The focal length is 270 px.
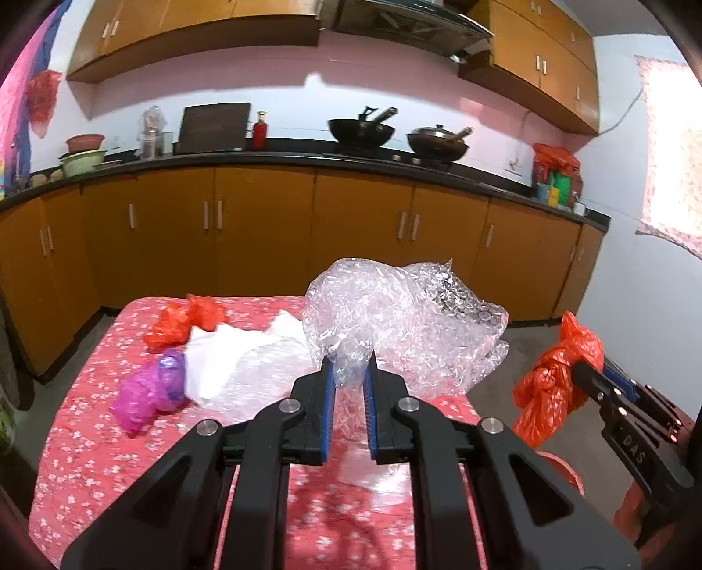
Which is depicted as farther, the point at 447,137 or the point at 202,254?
the point at 447,137

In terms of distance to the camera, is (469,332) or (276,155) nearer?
(469,332)

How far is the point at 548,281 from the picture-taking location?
1.299 m

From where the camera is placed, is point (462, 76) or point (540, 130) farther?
point (540, 130)

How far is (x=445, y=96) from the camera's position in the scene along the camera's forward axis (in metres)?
1.293

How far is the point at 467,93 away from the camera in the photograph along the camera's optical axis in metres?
1.290

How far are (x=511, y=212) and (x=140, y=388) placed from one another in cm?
138.7

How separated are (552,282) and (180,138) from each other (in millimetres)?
2319

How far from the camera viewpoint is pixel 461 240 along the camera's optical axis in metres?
1.109

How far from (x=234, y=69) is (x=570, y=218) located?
82.66 inches

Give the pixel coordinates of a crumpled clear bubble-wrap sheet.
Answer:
[407, 325]

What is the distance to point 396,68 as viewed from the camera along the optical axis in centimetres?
119.2

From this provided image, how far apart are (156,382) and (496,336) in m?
0.319

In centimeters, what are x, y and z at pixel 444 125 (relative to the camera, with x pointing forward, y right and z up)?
(137.5, 57.4, 98.1)

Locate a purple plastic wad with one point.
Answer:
[149, 388]

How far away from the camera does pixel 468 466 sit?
6.2 cm

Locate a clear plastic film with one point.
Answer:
(259, 377)

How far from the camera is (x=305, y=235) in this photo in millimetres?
1003

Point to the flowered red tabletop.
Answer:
[88, 461]

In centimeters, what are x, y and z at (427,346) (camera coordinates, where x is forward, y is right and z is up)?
(13.8, 4.1, -3.3)

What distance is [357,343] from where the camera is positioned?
0.116 metres
